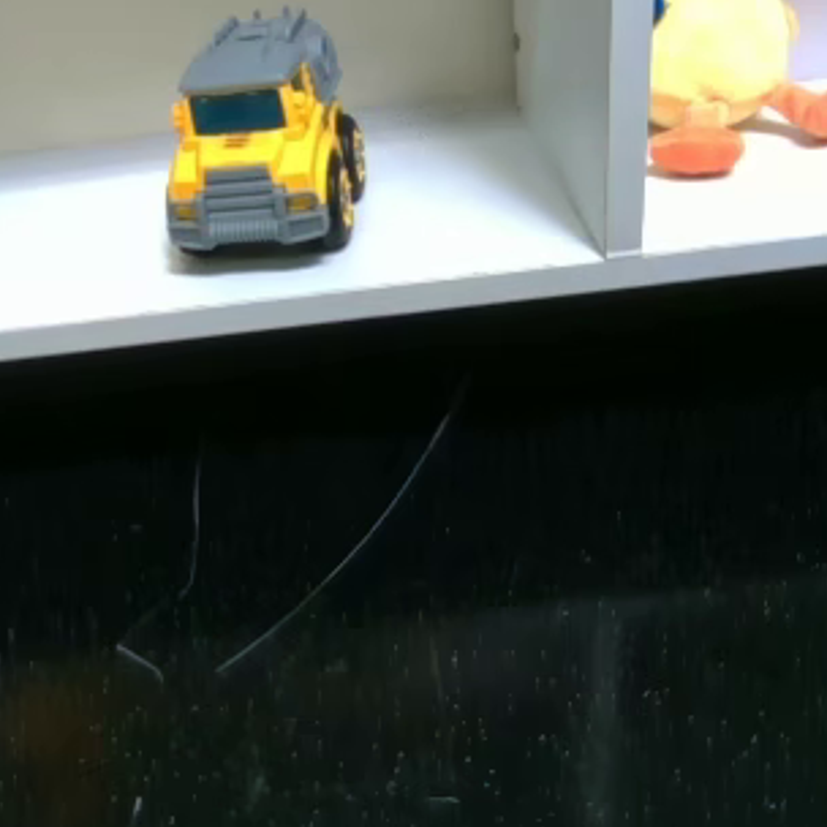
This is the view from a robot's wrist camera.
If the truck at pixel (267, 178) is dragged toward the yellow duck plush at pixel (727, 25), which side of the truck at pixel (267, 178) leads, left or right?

right

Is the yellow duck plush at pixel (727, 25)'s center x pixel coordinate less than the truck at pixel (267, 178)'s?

no

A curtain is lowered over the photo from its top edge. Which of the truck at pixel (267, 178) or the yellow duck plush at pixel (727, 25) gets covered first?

the yellow duck plush

